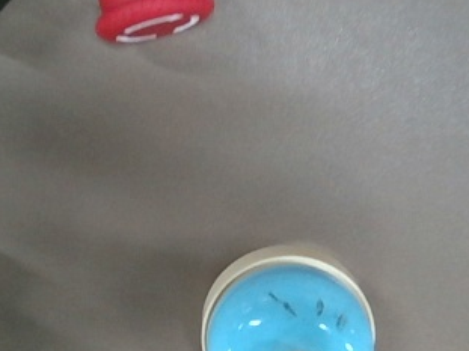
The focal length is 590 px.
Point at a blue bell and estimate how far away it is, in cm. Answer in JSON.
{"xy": [290, 338], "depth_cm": 18.6}
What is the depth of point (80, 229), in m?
0.216
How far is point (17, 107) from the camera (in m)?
0.207
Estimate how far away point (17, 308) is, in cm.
22.1
